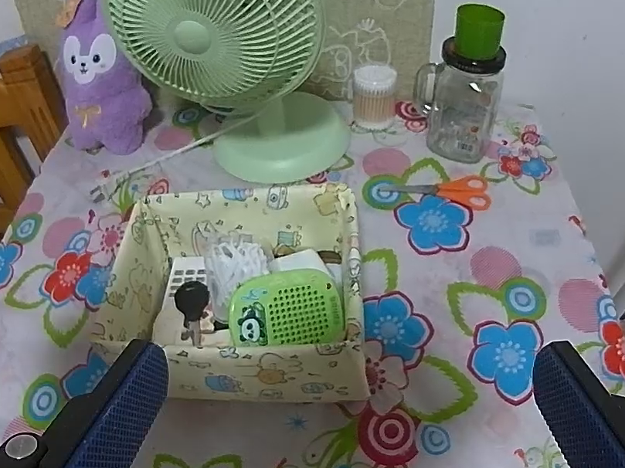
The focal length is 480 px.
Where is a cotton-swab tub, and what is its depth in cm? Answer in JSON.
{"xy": [373, 95], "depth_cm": 57.9}
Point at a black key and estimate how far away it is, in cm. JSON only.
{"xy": [192, 302], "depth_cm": 38.9}
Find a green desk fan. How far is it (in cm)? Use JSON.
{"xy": [220, 33], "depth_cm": 36.8}
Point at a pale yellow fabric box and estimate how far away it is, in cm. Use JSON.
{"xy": [259, 378], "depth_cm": 32.2}
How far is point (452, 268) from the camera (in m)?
0.465
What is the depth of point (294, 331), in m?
0.359
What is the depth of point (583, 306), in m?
0.428
